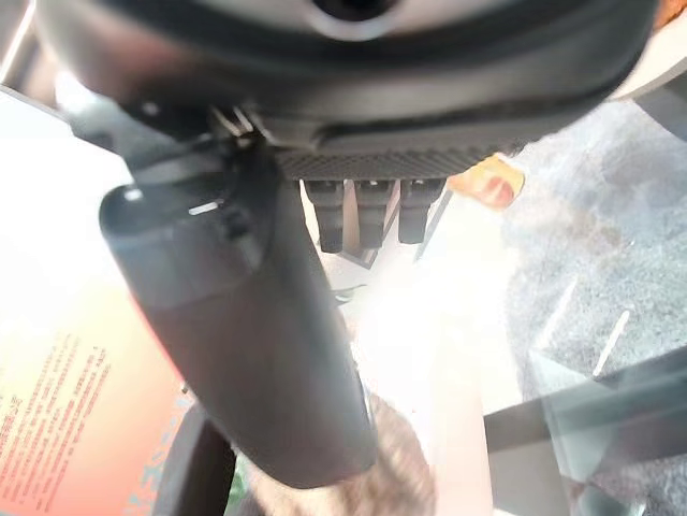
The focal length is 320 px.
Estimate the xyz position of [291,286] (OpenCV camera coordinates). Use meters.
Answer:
(-0.010, 0.003, 0.063)

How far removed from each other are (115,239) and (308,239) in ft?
0.11

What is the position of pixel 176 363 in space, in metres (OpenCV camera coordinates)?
(-0.033, 0.019, 0.064)

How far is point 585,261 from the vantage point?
597mm

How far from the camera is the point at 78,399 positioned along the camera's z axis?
76.8cm

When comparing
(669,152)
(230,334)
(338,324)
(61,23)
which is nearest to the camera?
(61,23)

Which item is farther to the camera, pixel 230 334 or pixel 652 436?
pixel 652 436

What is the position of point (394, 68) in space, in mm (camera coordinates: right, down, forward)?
(7, -28, 45)

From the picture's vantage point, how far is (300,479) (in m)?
0.09

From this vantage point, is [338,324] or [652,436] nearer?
[338,324]

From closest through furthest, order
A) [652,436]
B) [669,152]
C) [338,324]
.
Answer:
[338,324] < [652,436] < [669,152]

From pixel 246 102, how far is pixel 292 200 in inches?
0.74

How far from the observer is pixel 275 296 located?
0.06 m

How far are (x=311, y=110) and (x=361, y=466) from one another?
10.7 centimetres

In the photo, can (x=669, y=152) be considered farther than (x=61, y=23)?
Yes

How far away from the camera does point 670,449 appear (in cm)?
18.8

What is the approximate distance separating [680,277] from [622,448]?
0.46 meters

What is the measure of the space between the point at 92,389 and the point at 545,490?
37.55 inches

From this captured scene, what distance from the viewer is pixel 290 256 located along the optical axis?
0.201ft

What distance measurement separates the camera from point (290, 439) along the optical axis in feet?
0.27

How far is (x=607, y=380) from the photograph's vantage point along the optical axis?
24.3cm

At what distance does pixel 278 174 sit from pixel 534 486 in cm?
31.6

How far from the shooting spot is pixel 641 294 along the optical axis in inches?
20.75
